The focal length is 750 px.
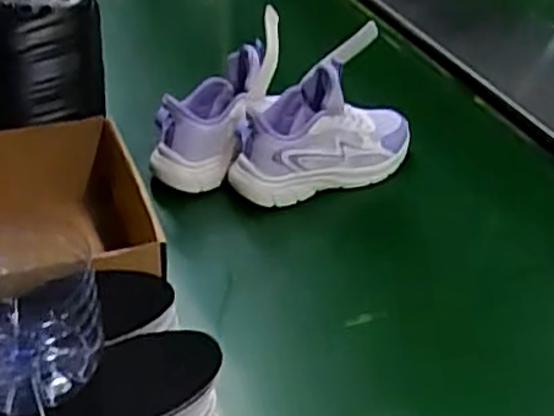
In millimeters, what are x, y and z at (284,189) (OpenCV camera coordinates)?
(9, -22, 861)

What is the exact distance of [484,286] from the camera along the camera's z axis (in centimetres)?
76.5

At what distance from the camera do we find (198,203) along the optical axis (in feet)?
2.873

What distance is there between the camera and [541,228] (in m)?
0.830

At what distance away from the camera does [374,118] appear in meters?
0.939

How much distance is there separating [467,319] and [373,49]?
34.2 centimetres

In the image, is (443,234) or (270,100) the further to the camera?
(270,100)

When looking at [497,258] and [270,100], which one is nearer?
[497,258]

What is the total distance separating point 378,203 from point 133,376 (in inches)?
17.78

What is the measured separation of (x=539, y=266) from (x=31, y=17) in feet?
1.905

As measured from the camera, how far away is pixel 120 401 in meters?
0.499

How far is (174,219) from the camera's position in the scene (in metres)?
0.857

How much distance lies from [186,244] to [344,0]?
76.5 cm

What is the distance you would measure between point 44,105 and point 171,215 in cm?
19.4

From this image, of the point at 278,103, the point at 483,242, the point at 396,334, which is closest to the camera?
the point at 396,334

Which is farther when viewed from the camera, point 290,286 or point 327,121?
point 327,121

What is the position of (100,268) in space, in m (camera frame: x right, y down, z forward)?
(-0.139, 0.048, 0.598)

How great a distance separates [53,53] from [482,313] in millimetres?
503

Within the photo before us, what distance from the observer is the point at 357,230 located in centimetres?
84.5

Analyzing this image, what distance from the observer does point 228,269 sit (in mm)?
786

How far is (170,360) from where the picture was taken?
0.533 meters

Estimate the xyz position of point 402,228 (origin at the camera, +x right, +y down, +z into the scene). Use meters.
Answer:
(0.140, 0.022, 0.828)

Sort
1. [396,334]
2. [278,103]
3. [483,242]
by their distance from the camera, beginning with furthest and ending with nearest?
[278,103] > [483,242] > [396,334]
